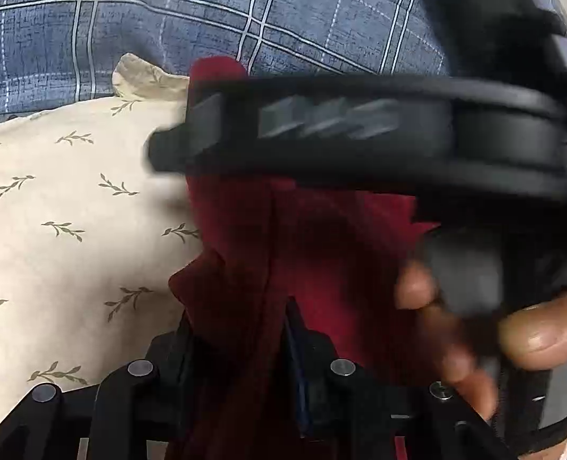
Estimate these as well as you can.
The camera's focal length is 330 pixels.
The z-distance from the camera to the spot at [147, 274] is 15.1 centimeters.
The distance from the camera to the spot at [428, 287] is 9.6 centimeters.
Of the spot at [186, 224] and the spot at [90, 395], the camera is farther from the spot at [186, 224].
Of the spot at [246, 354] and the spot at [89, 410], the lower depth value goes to the spot at [89, 410].
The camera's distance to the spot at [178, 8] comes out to 21.3 centimeters.
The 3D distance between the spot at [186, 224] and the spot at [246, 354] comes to 9.4 centimeters.
